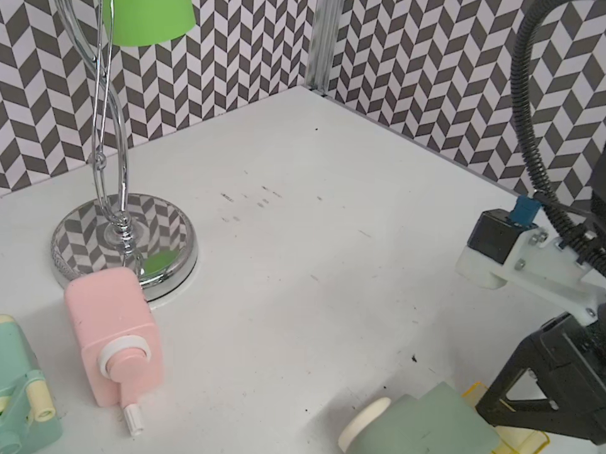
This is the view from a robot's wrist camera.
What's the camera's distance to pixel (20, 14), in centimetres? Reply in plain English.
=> The estimated depth of pixel (20, 14) from the camera is 41.0 centimetres.
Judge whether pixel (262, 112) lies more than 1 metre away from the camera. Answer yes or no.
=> No
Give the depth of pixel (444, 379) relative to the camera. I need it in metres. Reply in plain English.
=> Pixel (444, 379) appears at a camera distance of 0.384 metres.
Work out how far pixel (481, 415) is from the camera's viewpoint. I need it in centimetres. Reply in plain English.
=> The distance from the camera to pixel (481, 415) is 32.6 centimetres.
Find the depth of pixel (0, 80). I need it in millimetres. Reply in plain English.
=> Pixel (0, 80) lies at roughly 418 millimetres from the camera.
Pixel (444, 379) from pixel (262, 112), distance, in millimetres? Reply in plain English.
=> The segment joining pixel (444, 379) and pixel (262, 112) has a length of 466 millimetres.
